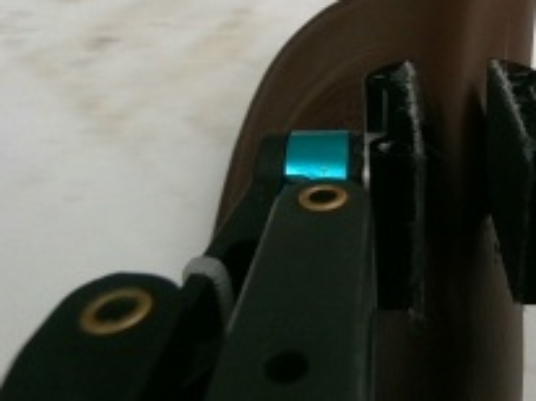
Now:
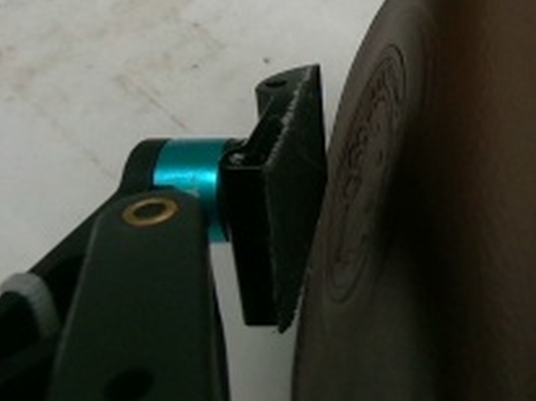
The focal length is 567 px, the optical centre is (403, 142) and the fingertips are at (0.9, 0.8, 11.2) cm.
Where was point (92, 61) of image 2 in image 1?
[170, 103]
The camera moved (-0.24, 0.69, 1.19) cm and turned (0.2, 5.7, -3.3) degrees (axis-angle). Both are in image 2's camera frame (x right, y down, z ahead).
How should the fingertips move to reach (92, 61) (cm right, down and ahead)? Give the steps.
In image 1: (170, 103)
Lens distortion: small
Corrected for the turn = (170, 103) rotated by (-0.2, -5.7, 3.3) degrees = (104, 88)
Disparity in y = 88 - 61 = 27 px
Pixels from centre = 88 - 142 = -54 px
Depth = (focal length × move down - pixels from centre × move ahead) / disparity = (567 × 0.69 - (-54) × 1.19) / 27 = (391.23 - (-64.26)) / 27 = 455.49 / 27 = 16.9 cm
Right of the camera = (x - centre x) × depth / focal length = (92 - 403) × 16.9 / 567 = -9.3 cm
Down from the camera = (y - centre y) × depth / focal length = (61 - 142) × 16.9 / 567 = -2.4 cm
Offset = (right, down, depth) - fingertips = (-9.3, -2.4, 16.9) - (0.9, 0.8, 11.2) = (-10.2, -3.2, 5.7) cm
Between the fingers? no
